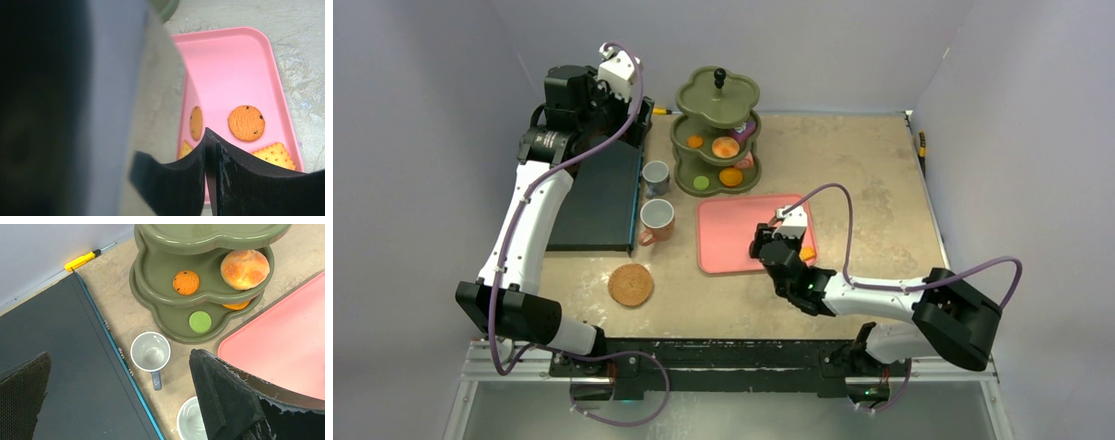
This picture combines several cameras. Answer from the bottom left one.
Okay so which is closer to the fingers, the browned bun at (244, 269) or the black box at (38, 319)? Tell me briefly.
The browned bun.
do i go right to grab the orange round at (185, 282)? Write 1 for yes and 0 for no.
1
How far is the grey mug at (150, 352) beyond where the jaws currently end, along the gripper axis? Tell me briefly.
Around 14.5 centimeters forward.
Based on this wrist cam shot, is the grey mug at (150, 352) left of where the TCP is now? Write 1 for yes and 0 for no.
0
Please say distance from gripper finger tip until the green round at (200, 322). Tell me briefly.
35.4 centimeters, roughly.
